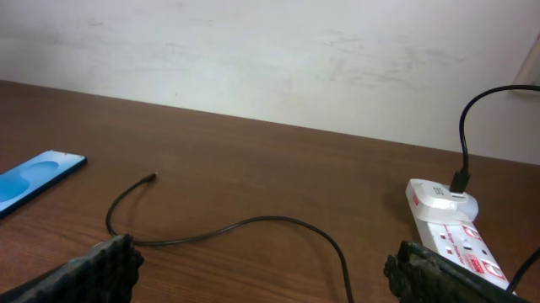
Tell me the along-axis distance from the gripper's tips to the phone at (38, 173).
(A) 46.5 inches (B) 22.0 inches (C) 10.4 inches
C

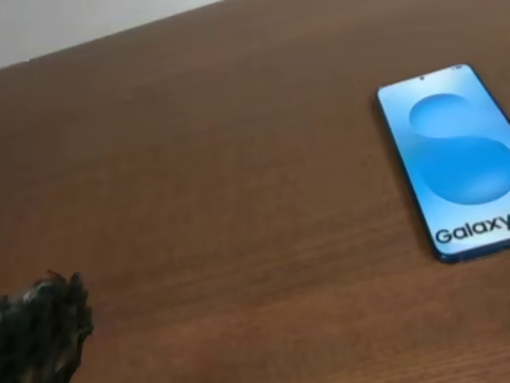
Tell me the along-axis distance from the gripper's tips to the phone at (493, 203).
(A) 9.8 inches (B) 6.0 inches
B

